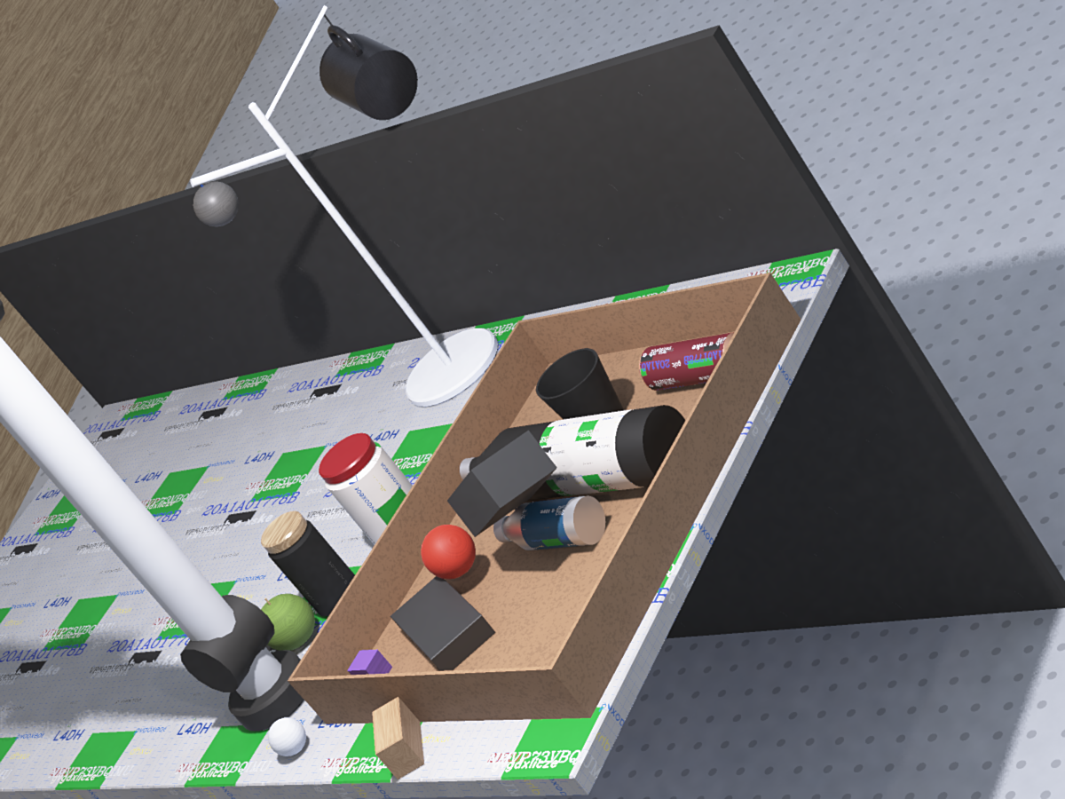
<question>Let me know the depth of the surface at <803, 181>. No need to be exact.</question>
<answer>approx. 2.6 m</answer>
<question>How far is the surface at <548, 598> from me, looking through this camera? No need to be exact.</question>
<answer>approx. 2.4 m</answer>
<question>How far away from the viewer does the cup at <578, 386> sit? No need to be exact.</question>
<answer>approx. 2.5 m</answer>
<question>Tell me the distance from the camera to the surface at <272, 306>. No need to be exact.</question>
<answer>approx. 3.2 m</answer>
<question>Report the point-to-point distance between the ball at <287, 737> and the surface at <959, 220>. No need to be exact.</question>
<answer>approx. 1.8 m</answer>
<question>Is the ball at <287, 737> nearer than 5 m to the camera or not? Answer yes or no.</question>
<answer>yes</answer>
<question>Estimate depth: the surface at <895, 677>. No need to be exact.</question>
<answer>approx. 3.0 m</answer>
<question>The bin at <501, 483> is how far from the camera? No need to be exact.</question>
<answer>approx. 2.3 m</answer>
